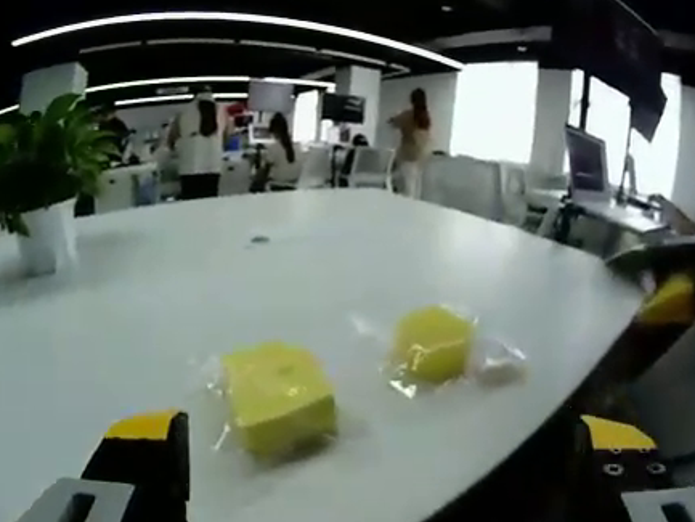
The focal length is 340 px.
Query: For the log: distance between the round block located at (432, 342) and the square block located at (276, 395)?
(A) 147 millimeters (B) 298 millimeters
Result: (A)
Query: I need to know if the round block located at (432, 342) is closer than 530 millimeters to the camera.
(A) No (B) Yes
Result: (B)
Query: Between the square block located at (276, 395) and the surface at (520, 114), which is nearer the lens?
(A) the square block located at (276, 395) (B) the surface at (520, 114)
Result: (A)
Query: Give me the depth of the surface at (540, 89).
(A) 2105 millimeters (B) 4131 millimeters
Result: (B)
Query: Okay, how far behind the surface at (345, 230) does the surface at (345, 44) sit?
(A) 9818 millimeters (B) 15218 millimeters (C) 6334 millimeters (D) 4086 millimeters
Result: (D)
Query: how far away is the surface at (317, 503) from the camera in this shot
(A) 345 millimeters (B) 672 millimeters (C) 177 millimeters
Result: (C)
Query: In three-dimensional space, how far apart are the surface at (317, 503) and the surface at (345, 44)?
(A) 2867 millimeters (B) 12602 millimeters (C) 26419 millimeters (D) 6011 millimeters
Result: (D)
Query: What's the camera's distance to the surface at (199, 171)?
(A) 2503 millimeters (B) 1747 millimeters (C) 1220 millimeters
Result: (A)
